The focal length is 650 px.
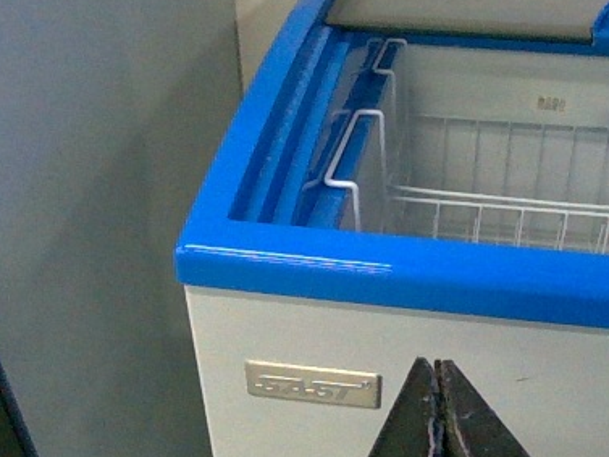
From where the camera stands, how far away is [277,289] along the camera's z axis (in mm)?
307

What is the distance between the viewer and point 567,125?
76.6 centimetres

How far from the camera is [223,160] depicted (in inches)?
14.00

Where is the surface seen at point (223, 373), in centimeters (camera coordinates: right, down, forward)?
(-4.2, 7.7, 34.6)

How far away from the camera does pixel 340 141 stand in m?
0.474

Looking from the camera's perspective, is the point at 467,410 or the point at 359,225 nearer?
the point at 467,410

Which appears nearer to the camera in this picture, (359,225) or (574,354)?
(574,354)

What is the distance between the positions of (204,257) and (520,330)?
15.1cm

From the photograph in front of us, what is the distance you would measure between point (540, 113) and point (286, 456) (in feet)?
1.863

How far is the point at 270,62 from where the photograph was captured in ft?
1.432

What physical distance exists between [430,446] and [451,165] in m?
0.778

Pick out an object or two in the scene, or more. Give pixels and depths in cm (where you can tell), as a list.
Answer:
- plain grey cabinet (33,173)
- fridge (504,288): 27.4 cm

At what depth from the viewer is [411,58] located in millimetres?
766

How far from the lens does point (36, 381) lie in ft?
1.781

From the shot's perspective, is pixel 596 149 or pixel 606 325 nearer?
pixel 606 325

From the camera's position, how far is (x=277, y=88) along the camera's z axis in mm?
409

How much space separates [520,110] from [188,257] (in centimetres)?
58.2

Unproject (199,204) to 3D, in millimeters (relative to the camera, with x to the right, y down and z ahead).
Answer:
(-52, -12, 330)
